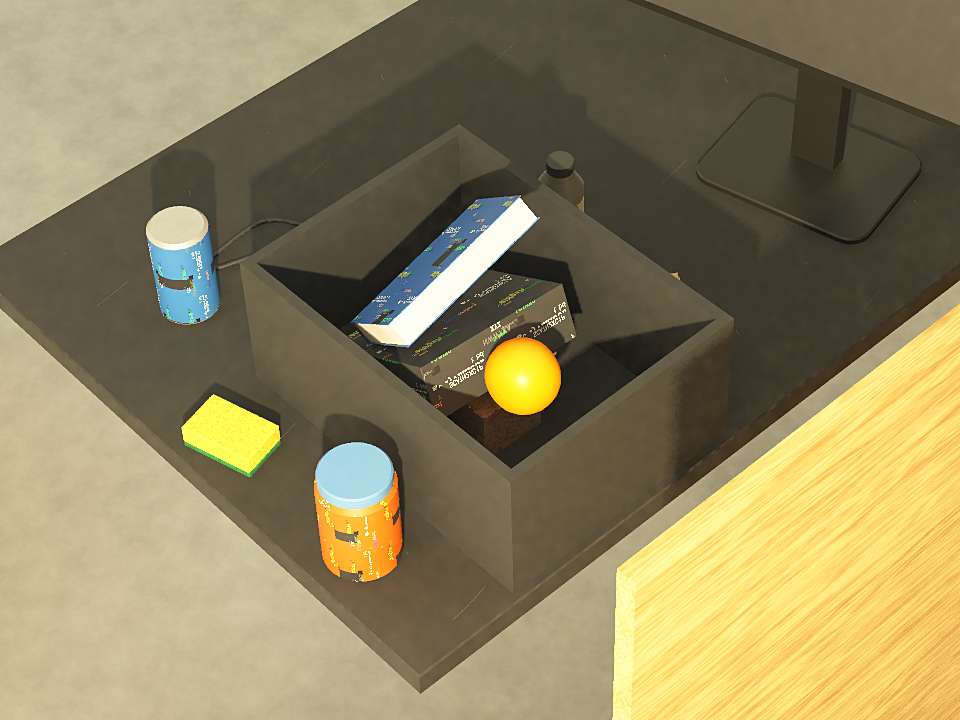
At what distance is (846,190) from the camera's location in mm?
2583

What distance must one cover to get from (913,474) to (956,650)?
41.1 centimetres

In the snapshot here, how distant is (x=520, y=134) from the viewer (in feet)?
8.782

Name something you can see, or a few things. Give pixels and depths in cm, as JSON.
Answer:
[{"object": "jar", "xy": [358, 512], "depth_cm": 215.7}, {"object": "monitor", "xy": [813, 134], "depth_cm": 258.5}]

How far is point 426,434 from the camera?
2182 mm

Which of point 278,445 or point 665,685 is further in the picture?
point 278,445

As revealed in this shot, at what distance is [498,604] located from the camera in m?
2.216

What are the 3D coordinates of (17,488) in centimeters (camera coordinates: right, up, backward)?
(-70.2, -19.5, -346.4)

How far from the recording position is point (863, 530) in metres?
1.952

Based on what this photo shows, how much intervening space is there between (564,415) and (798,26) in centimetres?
50.4

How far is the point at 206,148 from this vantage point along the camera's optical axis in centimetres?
267.5

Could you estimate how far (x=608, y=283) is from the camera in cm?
235.3

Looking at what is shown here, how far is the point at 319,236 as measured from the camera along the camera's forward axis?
7.718 ft

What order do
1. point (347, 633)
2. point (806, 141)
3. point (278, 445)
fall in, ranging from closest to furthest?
point (278, 445) → point (806, 141) → point (347, 633)

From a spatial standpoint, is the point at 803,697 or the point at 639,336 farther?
the point at 639,336

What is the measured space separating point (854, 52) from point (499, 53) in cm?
49.9

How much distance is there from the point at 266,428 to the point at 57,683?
3.388ft

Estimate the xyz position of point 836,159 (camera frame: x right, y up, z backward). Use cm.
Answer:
(40.6, 22.8, -259.9)
